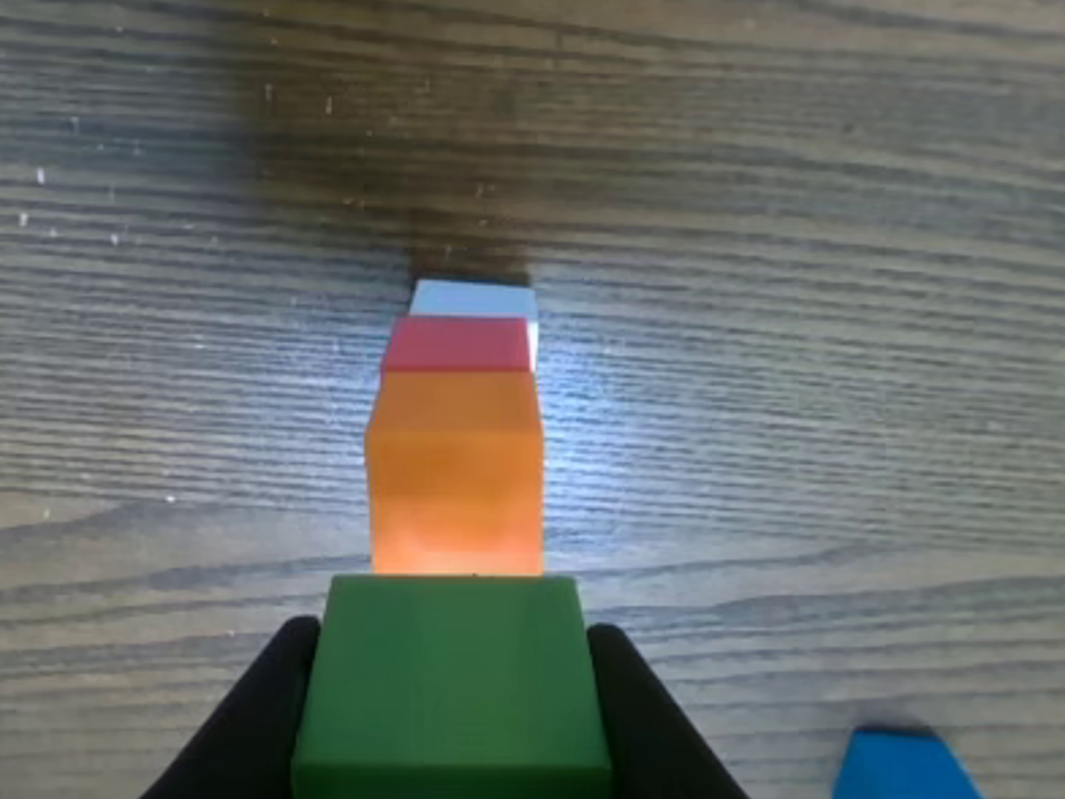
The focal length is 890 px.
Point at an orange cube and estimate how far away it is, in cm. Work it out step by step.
Position in the image: (455, 430)
Endpoints: (368, 474), (542, 474)
Size in the image = 542 − 368 = 174 px
True size ≈ 2.5 cm
Depth = focal length × true size ÷ size in the image = 890 × 2.5 ÷ 174 = 12.8 cm
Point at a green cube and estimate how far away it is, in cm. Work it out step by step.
Position in the image: (455, 746)
Endpoints: (302, 726), (601, 726)
Size in the image = 601 − 302 = 299 px
True size ≈ 2.7 cm
Depth = focal length × true size ÷ size in the image = 890 × 2.7 ÷ 299 = 8.0 cm
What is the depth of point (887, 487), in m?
0.213
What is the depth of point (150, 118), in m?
0.189
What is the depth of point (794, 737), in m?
0.240
